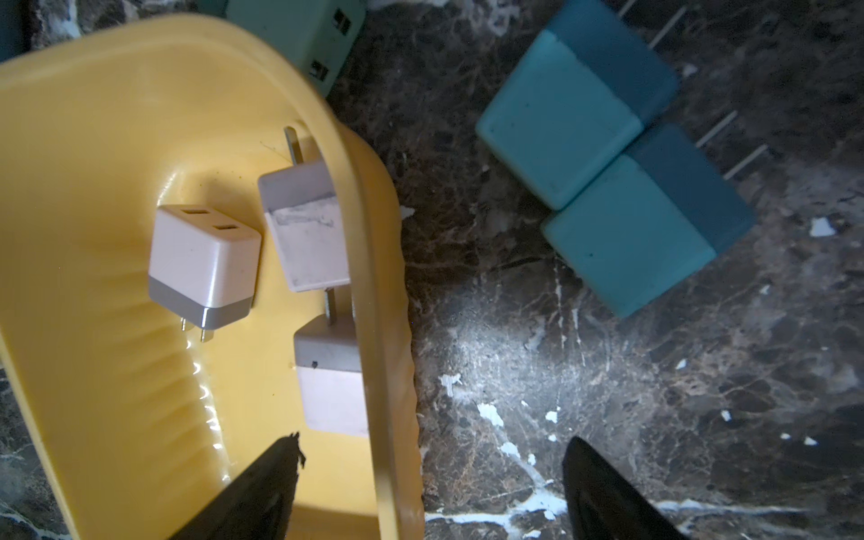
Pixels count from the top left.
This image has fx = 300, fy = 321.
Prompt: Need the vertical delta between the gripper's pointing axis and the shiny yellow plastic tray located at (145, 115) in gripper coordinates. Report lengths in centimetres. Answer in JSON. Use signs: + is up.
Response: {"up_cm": 8.7}

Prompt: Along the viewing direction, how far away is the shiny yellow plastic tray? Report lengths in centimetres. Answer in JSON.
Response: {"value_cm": 11.3}

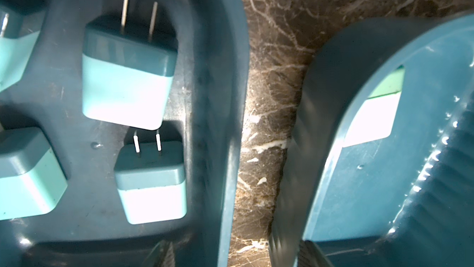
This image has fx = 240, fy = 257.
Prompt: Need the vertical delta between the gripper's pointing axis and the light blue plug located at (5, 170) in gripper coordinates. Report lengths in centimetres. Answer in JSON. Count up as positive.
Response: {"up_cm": 0.7}

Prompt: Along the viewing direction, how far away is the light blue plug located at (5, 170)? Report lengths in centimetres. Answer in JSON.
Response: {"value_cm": 12.7}

